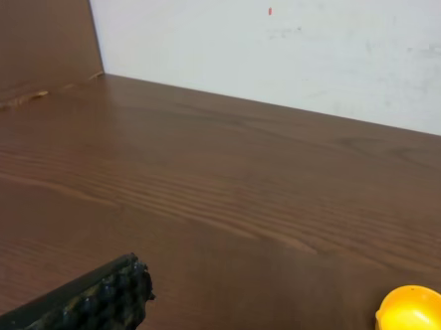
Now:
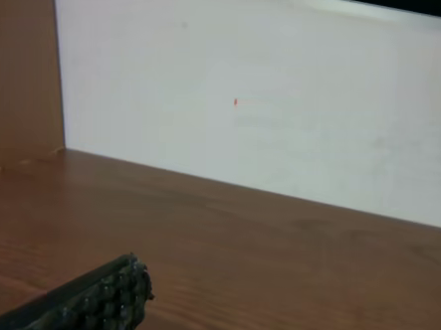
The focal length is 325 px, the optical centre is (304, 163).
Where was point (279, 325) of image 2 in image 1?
[325, 235]
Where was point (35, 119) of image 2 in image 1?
[71, 43]
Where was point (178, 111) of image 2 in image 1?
[210, 27]
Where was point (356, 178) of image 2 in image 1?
[403, 93]
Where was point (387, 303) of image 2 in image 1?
[437, 218]
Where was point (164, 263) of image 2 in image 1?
[208, 177]
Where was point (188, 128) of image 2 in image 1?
[222, 45]
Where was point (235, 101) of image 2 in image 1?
[269, 11]
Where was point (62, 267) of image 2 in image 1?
[113, 180]
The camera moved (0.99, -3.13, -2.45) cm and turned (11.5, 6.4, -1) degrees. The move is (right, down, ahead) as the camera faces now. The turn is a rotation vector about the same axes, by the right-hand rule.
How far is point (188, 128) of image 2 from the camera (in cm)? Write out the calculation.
In image 1: (222, 45)
Lens distortion: small
With the camera's turn undone = (222, 45) rotated by (-11.5, -6.4, 1) degrees = (189, 110)
Parallax in y = 110 − 128 = -18 px
Pixels from centre = 110 − 163 = -53 px
Depth = (focal length × move down − pixels from centre × move ahead) ÷ parallax = (325 × (-3.13) − (-53) × (-2.45)) ÷ (-18) = (-1017.25 − 129.85) ÷ (-18) = -1147.1 ÷ (-18) = 63.7 cm
